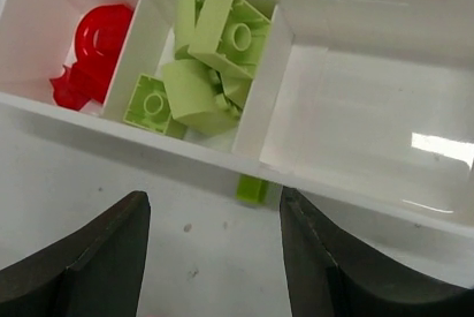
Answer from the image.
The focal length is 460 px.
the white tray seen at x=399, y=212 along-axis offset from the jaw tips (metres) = 0.01
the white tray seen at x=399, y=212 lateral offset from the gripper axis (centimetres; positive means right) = 7
